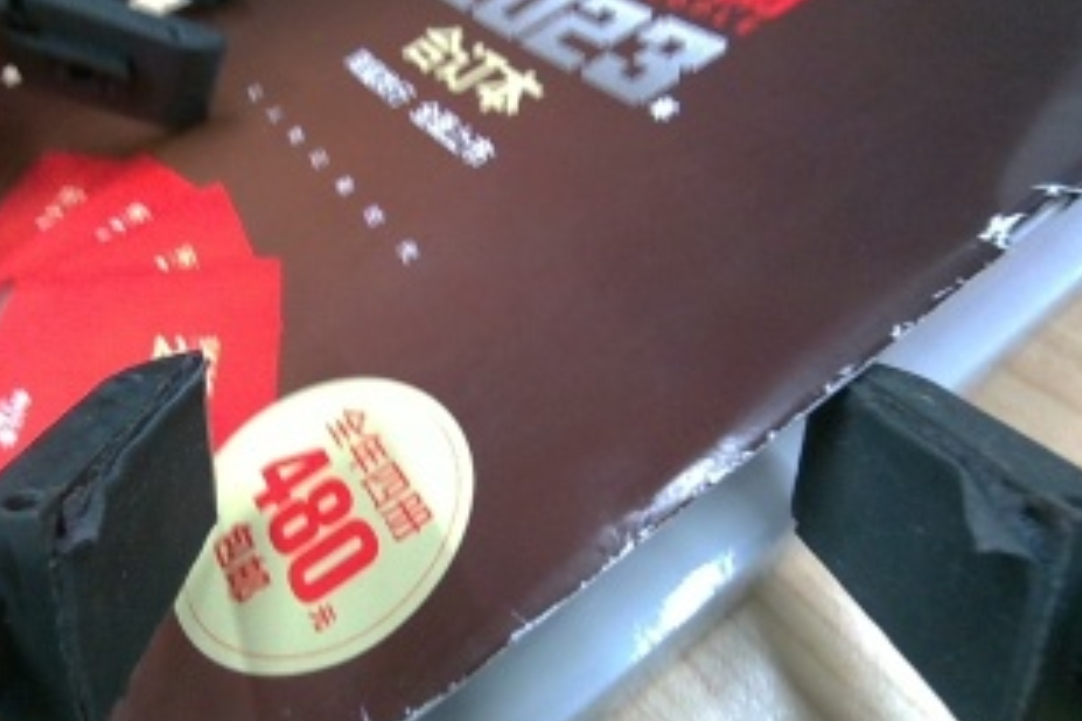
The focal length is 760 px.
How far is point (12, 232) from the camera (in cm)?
16.8
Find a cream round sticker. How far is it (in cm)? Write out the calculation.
Position in the image: (344, 467)
Edge pixels: (292, 674), (371, 380)
Apparent size = √((371 - 292)² + (674 - 380)²) = 304 px
Physical size ≈ 4.4 cm
Distance from the camera = focal length · physical size / apparent size = 760 · 4.4 / 304 = 11.0 cm
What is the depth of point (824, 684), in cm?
11.1
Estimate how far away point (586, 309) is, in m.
0.117
